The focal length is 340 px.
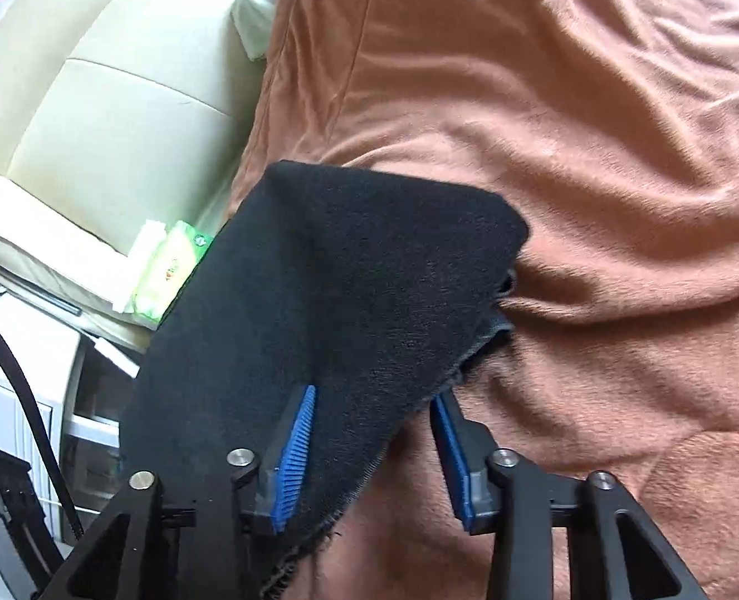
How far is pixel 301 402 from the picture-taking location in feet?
0.394

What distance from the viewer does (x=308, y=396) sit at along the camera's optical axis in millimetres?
127

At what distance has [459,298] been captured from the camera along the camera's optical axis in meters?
0.117

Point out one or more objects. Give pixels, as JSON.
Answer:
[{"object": "blanket", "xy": [601, 153]}, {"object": "pants", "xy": [355, 264]}]

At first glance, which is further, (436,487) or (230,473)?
(436,487)

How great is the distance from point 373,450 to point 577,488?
0.068 m

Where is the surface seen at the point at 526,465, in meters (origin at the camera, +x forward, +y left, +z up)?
(0.072, -0.038, -0.041)

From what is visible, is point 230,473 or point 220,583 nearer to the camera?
point 220,583

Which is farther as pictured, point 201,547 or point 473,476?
point 473,476

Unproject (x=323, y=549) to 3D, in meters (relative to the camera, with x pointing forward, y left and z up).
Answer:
(0.131, 0.022, -0.116)

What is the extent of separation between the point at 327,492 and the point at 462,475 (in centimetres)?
6.1

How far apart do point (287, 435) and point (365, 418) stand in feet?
0.100

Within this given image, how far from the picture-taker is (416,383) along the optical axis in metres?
0.114

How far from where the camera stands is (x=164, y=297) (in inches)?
17.22

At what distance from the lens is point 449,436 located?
9.2 cm

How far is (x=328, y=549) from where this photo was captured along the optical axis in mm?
130

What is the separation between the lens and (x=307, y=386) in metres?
0.131

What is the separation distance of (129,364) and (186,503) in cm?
60.8
